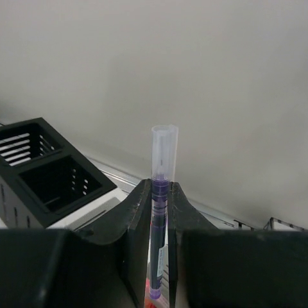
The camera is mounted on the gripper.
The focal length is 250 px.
> Camera-to-pixel (215, 171) range?
21.7 inches
> what is distance of pixel (285, 175) to the camera
20.0 inches
> Which one's further back, pixel (208, 151) or pixel (279, 39)?
pixel (208, 151)
